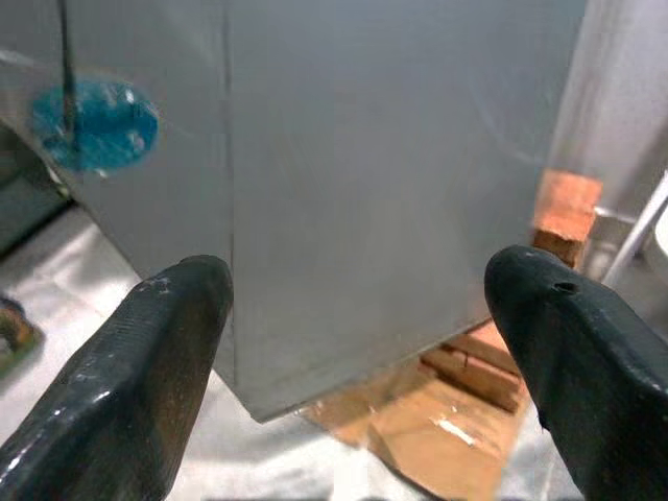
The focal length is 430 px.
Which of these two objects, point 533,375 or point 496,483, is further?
point 496,483

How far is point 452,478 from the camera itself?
728mm

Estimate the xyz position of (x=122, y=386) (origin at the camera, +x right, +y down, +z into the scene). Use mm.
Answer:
(-29, 19, 57)

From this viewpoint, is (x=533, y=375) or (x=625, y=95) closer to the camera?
(x=533, y=375)

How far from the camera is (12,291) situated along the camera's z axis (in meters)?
1.192

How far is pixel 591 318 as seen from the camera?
2.62 inches

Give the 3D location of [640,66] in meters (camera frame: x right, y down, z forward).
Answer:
(0.558, -0.334, 0.782)

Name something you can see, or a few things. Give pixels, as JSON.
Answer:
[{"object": "blue sticker", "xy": [95, 122]}]

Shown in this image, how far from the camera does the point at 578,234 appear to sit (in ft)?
2.680

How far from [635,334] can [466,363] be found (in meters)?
0.775

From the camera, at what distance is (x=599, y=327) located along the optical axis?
0.065 m

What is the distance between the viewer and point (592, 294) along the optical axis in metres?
0.072

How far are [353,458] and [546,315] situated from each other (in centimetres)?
80.9

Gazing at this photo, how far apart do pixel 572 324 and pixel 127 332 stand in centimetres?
7.1

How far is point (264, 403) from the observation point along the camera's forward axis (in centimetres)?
51.8

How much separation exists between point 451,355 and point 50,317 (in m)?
1.014

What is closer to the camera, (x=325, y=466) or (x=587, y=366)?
(x=587, y=366)

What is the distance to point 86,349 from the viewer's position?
63 millimetres
